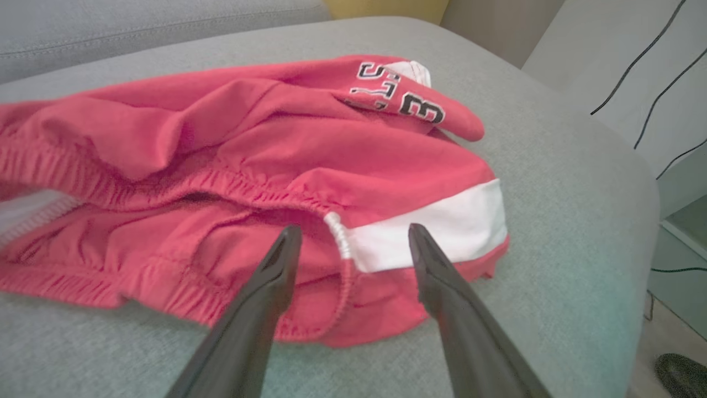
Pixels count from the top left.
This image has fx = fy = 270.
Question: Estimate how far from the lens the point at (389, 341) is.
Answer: 0.135 metres

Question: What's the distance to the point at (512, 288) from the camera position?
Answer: 0.176 metres

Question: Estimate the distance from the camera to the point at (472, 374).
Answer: 0.057 metres

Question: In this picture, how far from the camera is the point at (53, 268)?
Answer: 0.113 metres

